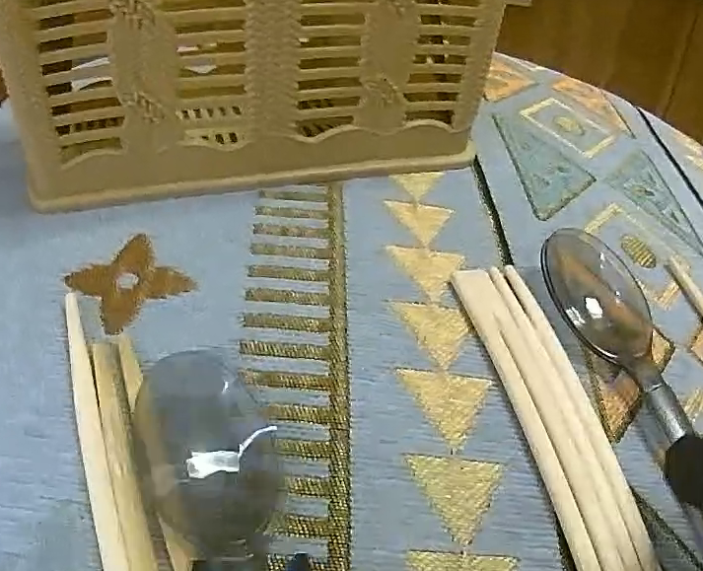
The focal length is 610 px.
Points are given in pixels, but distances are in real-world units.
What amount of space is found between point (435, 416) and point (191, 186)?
124 mm

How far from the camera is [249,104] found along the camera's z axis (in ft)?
0.684

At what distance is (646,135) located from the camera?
1.075 ft

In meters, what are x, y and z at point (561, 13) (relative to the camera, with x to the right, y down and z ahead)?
(0.187, -0.245, 0.472)

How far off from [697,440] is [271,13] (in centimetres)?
17.7

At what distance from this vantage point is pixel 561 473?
15.4cm

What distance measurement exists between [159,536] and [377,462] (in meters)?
0.059

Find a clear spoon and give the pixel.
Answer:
(210, 458)

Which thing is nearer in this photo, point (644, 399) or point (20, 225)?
point (644, 399)

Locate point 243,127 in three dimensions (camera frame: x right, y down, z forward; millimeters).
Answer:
(-37, -59, 214)

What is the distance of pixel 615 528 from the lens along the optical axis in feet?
0.472

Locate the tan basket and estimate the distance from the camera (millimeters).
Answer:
(245,14), 183 millimeters

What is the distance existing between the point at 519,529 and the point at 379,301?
3.27 inches

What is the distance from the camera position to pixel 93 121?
196mm

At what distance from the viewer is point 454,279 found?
7.96 inches

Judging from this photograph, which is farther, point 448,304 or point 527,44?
point 527,44

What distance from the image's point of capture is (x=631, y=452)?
0.544 feet

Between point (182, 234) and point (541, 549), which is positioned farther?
point (182, 234)

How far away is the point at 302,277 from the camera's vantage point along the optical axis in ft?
0.646
